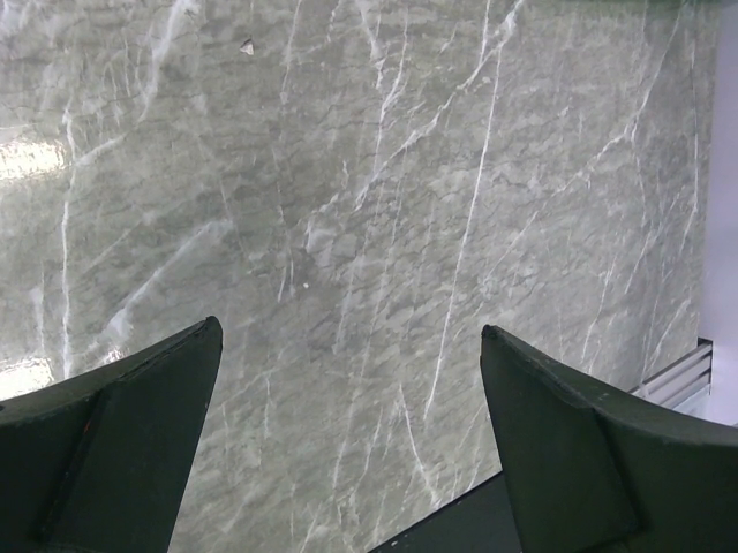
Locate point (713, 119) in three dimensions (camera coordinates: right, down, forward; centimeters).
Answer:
(44.9, -20.8, 58.0)

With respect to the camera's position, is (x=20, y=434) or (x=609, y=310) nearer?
(x=20, y=434)

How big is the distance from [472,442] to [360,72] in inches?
13.85

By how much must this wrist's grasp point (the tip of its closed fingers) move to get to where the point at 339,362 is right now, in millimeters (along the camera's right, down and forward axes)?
(-16, 47, 203)

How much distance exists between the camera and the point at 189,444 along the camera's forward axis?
0.125m

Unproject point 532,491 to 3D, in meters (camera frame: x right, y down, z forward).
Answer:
(0.038, 0.048, 0.102)

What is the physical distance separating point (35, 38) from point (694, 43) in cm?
65.3

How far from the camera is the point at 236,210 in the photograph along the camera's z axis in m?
0.293

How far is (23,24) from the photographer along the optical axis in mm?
224

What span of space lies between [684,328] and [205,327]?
709 mm

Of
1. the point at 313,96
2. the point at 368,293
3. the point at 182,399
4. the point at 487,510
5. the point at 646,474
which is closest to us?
the point at 646,474

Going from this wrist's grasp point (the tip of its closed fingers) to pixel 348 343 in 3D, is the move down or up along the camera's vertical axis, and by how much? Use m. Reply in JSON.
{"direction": "down", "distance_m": 0.033}

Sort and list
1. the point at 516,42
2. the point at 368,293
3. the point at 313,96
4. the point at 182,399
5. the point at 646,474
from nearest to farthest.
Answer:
the point at 646,474 < the point at 182,399 < the point at 313,96 < the point at 368,293 < the point at 516,42

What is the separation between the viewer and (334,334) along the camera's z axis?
346mm

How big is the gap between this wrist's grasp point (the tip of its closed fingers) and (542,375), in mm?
67

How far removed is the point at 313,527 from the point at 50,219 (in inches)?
11.60

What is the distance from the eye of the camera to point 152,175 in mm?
265

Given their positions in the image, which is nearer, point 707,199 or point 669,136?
point 669,136

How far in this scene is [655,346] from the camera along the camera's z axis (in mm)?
601

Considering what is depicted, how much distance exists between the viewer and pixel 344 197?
0.330 meters

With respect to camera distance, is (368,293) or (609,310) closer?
(368,293)

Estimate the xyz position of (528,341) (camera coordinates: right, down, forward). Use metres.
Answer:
(0.166, 0.064, 0.463)

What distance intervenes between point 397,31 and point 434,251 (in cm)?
17.1

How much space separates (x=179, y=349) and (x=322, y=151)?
0.228 meters

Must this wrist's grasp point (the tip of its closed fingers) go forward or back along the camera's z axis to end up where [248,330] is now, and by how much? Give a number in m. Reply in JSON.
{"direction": "forward", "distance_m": 0.161}

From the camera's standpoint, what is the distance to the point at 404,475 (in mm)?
407

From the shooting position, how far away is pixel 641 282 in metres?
0.556
